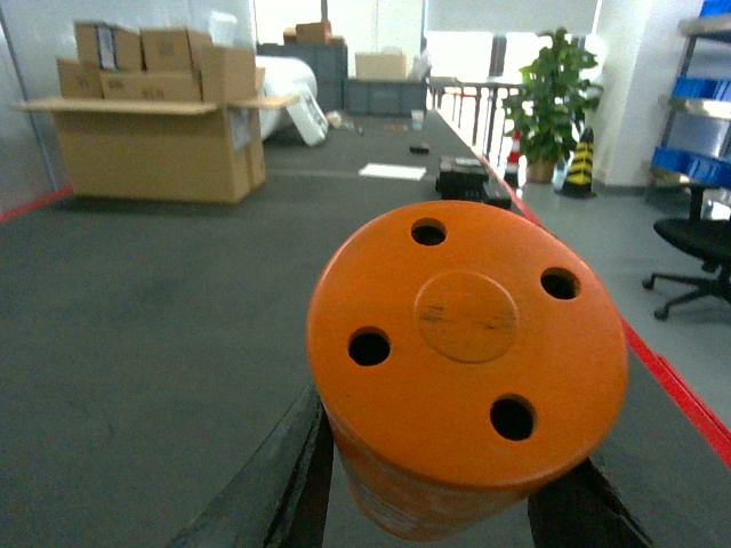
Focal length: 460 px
### Please work out how wide the orange cap at (x=468, y=365) is.
roughly 0.046 m

